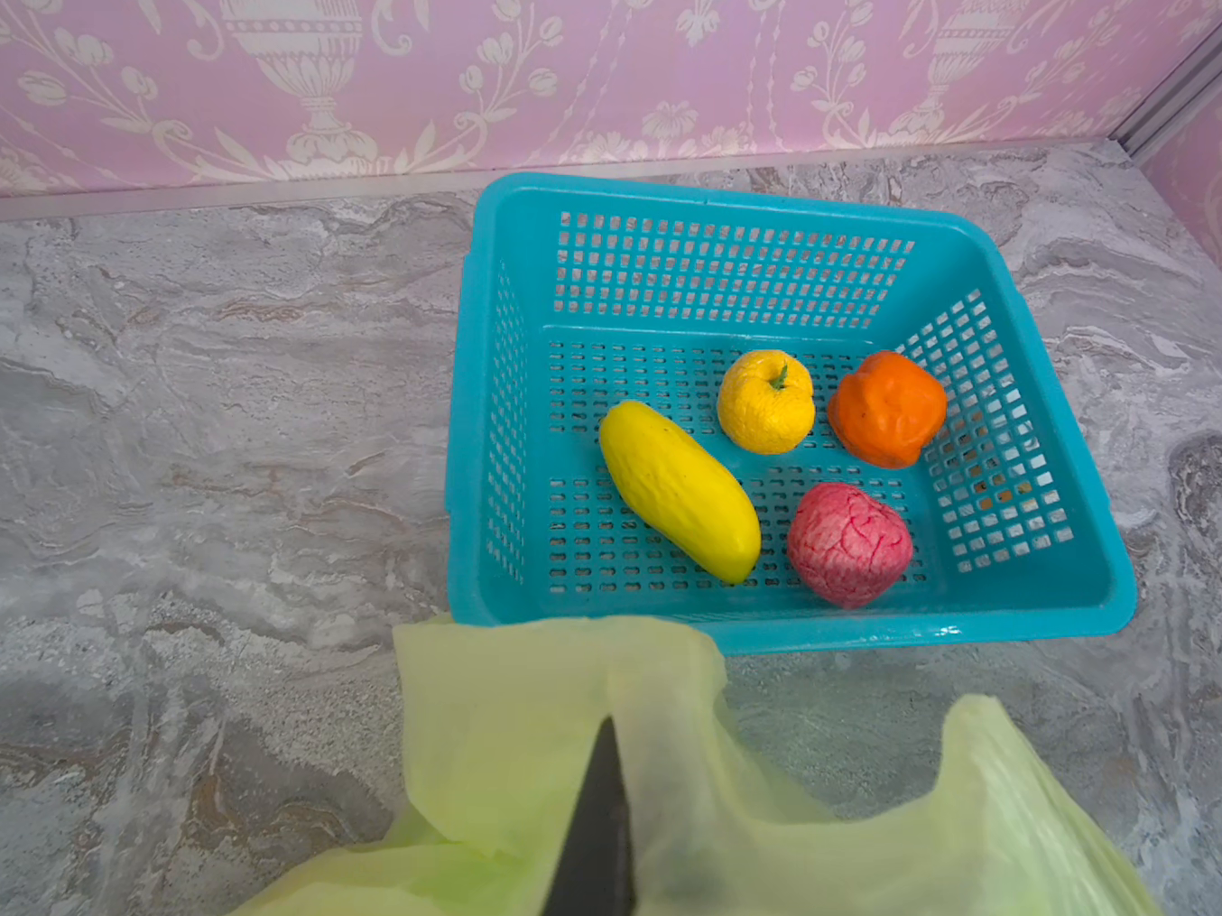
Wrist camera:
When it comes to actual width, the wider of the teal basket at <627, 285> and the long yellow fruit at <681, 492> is the teal basket.
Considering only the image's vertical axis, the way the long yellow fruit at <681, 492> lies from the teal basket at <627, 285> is down.
